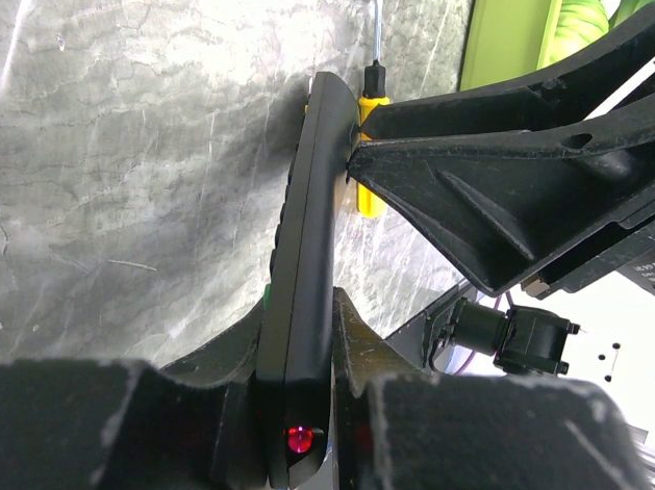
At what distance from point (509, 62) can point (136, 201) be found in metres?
0.339

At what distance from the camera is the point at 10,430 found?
0.101 ft

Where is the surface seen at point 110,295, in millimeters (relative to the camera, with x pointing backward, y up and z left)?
(-154, -19, 83)

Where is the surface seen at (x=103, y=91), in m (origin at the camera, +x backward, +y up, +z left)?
(-0.135, 0.052, 0.075)

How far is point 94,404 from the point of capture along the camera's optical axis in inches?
1.26

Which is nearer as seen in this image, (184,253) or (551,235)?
(551,235)

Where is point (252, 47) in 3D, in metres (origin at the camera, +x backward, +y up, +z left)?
(-0.182, 0.089, 0.034)

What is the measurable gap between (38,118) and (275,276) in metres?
0.093

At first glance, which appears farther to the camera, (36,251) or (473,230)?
(473,230)

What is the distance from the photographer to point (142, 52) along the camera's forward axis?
143mm

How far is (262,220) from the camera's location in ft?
0.704

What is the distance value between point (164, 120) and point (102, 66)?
0.090ft

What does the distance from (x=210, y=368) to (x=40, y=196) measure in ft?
0.313

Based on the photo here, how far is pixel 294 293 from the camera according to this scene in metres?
0.089

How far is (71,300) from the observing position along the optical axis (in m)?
0.142

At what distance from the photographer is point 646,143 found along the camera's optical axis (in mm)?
125

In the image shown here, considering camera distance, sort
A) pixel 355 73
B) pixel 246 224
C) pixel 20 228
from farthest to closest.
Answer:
pixel 355 73, pixel 246 224, pixel 20 228

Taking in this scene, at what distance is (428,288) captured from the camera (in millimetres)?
472

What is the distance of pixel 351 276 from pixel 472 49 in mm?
251

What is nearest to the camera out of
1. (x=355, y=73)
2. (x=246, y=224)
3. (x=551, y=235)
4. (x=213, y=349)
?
(x=213, y=349)

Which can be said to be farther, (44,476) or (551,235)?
(551,235)

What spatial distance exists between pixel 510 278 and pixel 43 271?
16.7 centimetres

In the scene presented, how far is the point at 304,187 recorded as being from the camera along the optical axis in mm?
119
